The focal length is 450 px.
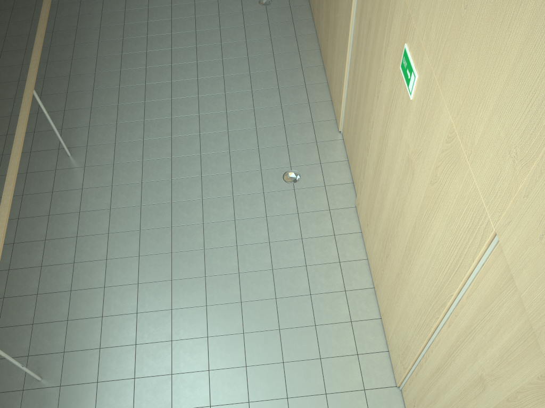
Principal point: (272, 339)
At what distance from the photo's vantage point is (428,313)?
2.83 meters

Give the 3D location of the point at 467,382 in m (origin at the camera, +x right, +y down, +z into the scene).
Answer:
(1.05, 0.23, 2.43)

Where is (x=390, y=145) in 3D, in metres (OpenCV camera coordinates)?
(0.84, -1.39, 3.23)

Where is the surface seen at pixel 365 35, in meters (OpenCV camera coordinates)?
(0.76, -2.48, 3.69)

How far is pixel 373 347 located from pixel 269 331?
92cm

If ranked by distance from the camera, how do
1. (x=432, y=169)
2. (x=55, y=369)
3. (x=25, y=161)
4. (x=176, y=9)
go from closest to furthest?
(x=432, y=169) < (x=55, y=369) < (x=25, y=161) < (x=176, y=9)

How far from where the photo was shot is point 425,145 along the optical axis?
8.47 feet

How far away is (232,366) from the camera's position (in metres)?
3.91

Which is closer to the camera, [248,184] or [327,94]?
[248,184]

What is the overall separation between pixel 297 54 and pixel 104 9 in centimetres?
291

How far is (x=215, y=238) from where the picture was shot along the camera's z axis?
4510mm

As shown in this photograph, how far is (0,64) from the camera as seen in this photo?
19.3 feet

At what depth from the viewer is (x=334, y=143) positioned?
499 centimetres

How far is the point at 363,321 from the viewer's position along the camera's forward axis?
4040 mm

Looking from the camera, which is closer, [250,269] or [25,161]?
[250,269]

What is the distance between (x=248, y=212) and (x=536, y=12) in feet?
10.9

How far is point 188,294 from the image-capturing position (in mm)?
4243

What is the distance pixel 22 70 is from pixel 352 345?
5552 mm

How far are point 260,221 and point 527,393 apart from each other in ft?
10.7

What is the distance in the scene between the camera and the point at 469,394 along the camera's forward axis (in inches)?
95.4

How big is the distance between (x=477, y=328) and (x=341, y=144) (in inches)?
136

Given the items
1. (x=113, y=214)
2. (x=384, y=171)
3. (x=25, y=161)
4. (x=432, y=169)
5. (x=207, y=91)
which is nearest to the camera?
(x=432, y=169)

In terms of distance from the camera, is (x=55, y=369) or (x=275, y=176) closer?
(x=55, y=369)
